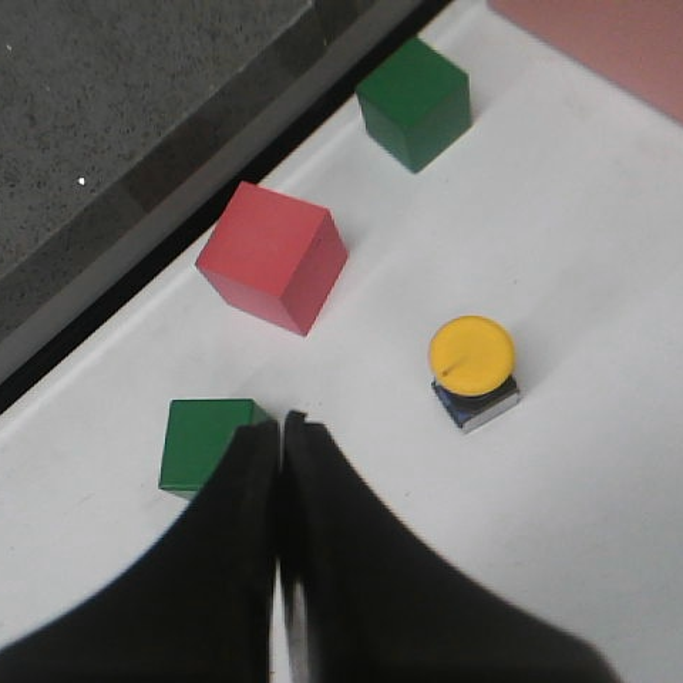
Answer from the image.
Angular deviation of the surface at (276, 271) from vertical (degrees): 90
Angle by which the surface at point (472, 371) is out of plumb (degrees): 84
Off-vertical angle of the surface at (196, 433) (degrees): 89
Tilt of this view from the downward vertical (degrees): 24
